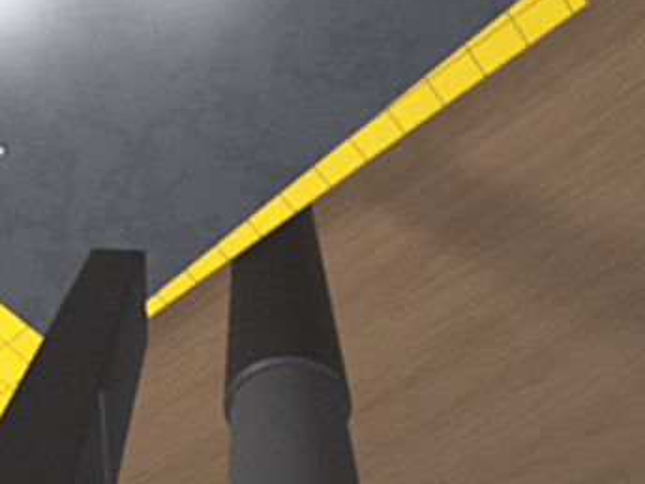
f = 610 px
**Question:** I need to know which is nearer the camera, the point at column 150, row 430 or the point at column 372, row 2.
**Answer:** the point at column 372, row 2

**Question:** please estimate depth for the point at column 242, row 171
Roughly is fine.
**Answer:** 37 centimeters

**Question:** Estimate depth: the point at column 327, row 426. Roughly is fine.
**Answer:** 39 centimeters

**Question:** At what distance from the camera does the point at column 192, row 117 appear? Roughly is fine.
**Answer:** 35 centimeters

